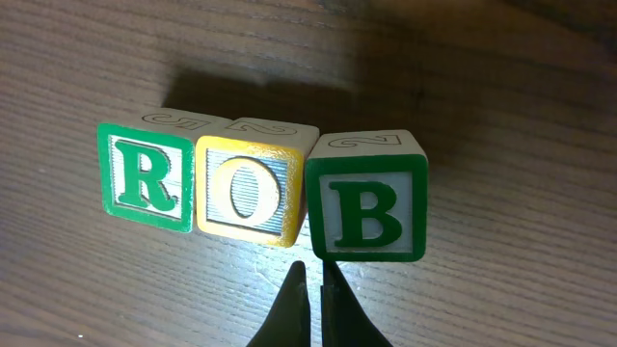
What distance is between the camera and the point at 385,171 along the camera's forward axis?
0.074 m

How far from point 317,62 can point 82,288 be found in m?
0.156

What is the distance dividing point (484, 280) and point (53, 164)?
179 mm

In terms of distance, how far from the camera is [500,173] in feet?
0.330

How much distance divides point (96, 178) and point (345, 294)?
0.380 ft

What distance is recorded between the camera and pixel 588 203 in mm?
99

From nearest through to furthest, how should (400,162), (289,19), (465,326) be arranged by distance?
(400,162)
(289,19)
(465,326)

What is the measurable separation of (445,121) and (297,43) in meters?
0.053

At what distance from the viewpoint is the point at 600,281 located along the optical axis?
0.348 feet

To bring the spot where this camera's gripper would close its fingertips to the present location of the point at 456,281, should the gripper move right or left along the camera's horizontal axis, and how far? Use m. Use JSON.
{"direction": "right", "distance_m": 0.056}

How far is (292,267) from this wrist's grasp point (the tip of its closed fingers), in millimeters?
12

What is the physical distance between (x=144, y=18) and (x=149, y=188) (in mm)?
59

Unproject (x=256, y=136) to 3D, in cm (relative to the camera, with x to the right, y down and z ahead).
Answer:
(-1.3, -1.0, 8.6)

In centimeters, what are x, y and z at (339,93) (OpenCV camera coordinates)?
(1.1, -2.5, 10.2)

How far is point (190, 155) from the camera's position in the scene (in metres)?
0.085

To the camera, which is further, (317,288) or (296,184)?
(317,288)

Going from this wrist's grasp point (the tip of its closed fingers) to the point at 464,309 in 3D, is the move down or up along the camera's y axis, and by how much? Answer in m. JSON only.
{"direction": "down", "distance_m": 0.018}

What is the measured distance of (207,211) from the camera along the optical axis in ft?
0.294

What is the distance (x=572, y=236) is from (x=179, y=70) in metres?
0.144

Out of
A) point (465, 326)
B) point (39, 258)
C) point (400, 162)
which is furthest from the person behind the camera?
point (39, 258)

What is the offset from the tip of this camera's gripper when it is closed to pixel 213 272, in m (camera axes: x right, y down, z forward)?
(-0.039, 0.008, 0.040)

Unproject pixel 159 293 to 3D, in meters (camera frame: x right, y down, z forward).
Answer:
(-0.068, 0.056, 0.145)

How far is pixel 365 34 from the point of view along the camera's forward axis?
9.5 centimetres

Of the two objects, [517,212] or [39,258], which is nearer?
[517,212]

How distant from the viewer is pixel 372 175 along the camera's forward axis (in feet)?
0.247

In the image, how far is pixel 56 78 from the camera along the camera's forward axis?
0.118m

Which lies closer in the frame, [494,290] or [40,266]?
[494,290]
